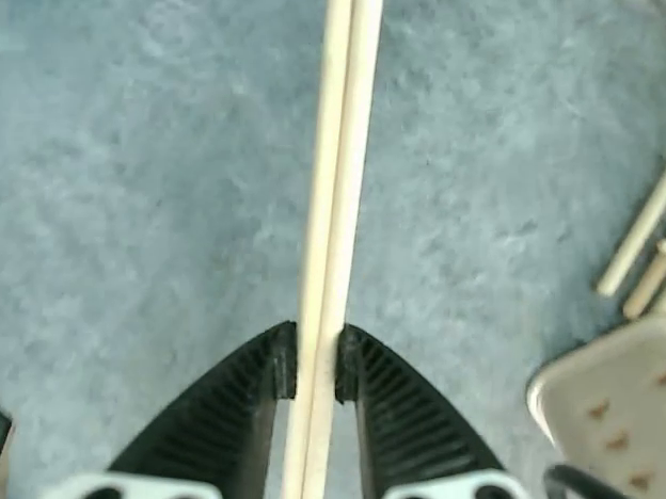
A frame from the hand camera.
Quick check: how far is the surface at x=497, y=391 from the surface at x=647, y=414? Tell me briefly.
Estimated: 6.1 cm.
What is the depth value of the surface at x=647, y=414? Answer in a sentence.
It's roughly 16.0 cm from the lens.
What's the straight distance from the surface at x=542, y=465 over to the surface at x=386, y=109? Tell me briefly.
About 17.7 cm.
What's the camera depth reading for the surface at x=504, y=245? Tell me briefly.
Estimated at 19.0 cm.
